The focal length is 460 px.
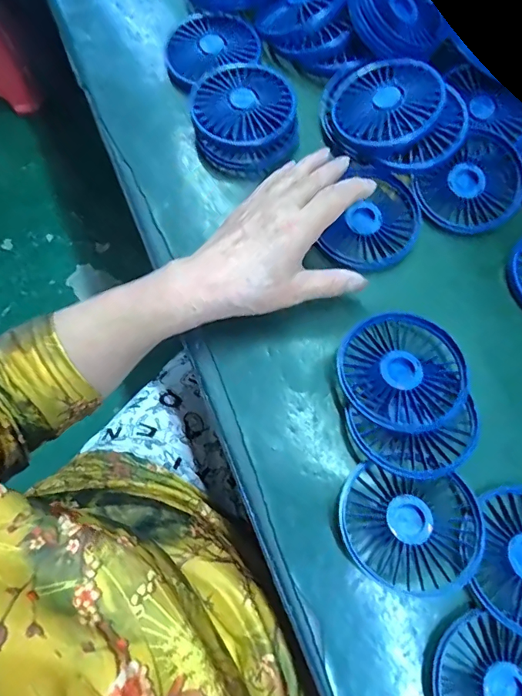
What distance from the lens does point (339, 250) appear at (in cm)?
36.6

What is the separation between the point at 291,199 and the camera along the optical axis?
318 millimetres

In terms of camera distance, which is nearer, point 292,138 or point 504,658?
point 504,658

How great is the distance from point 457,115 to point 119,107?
29.0 centimetres

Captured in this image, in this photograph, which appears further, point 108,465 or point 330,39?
point 108,465

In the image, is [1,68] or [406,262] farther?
[1,68]

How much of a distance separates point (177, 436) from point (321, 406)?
239 mm

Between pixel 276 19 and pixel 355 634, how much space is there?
0.49m

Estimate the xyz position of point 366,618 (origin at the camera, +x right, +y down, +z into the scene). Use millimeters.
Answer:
(67, 173, 292)

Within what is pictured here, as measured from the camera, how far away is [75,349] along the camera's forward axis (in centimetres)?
30.8

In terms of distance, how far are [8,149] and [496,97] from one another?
126.7 centimetres

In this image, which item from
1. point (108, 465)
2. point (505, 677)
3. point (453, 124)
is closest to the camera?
point (505, 677)

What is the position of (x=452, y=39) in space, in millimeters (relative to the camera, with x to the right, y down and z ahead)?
(167, -269, 400)

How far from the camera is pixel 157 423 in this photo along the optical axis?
1.711 feet

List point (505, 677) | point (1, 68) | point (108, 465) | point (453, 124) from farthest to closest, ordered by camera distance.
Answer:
point (1, 68), point (108, 465), point (453, 124), point (505, 677)

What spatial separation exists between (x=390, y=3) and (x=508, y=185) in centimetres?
18.4

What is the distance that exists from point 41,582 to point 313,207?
0.26 m

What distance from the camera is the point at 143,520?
361 millimetres

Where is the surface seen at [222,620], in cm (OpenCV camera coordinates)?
(-2.7, 18.8, 31.6)

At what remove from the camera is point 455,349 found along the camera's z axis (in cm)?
32.5

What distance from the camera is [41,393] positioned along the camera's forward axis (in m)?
0.31

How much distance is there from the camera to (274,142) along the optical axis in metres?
0.38

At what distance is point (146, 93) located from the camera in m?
0.42
